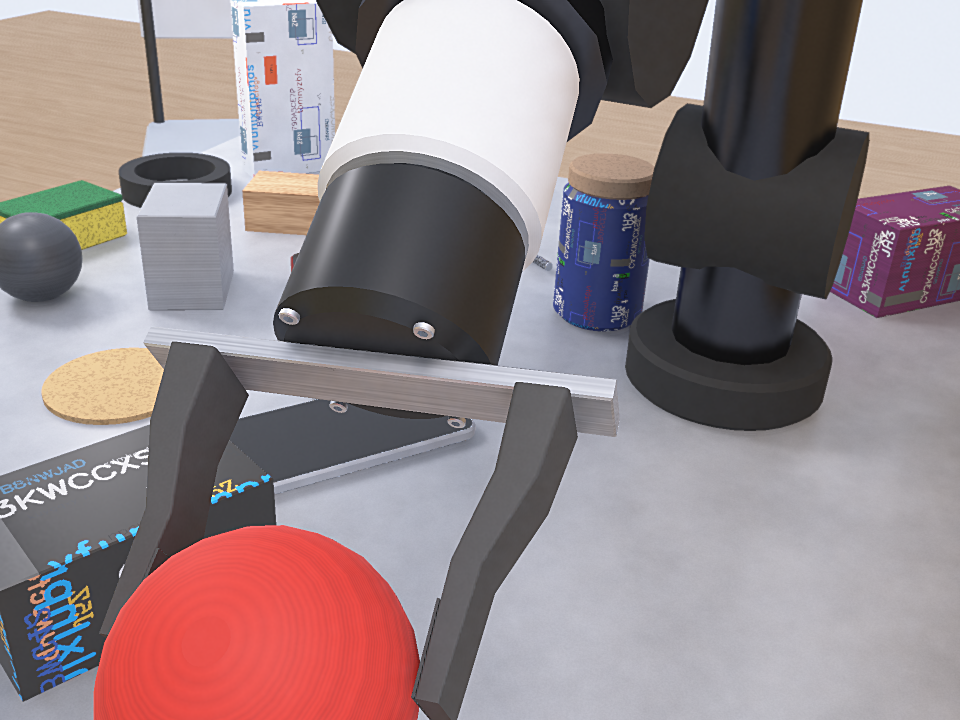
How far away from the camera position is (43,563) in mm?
407

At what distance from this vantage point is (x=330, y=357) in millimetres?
244

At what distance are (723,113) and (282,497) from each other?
0.335 m

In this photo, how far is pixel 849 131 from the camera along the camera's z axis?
23.39 inches

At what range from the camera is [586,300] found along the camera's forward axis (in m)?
0.737

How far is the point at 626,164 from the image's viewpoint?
72.5 centimetres

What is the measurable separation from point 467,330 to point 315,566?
0.226ft

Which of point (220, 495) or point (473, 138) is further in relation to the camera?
point (220, 495)

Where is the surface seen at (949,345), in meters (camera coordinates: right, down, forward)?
(0.360, -0.011, 0.760)

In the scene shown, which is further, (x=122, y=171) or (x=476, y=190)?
(x=122, y=171)

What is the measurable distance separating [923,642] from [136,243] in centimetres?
68.1

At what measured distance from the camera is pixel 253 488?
1.512 ft

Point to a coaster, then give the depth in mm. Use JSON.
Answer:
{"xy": [104, 387], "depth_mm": 642}

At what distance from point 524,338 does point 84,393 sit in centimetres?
30.6

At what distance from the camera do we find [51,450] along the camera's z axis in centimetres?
58.5

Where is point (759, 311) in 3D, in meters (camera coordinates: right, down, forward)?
(0.176, -0.031, 0.625)

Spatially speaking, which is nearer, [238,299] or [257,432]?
[257,432]

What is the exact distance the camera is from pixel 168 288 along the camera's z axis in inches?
29.19

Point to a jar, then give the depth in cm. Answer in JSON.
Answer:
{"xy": [603, 242], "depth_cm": 71.2}
